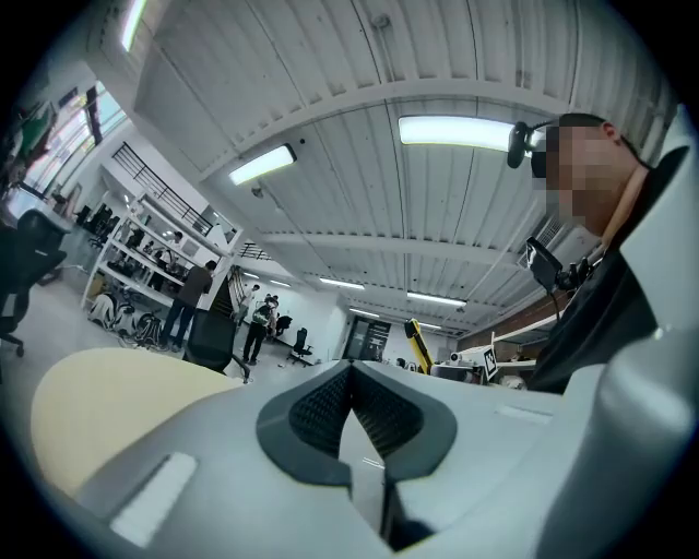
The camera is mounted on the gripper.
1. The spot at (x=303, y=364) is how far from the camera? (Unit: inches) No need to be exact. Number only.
188
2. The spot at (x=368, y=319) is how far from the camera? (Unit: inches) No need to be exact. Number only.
217
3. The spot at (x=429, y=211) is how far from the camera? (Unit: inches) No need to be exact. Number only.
71
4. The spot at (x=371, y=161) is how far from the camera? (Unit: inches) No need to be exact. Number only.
59
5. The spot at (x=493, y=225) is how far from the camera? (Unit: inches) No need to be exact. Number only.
62
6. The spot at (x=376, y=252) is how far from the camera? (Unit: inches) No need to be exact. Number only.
120
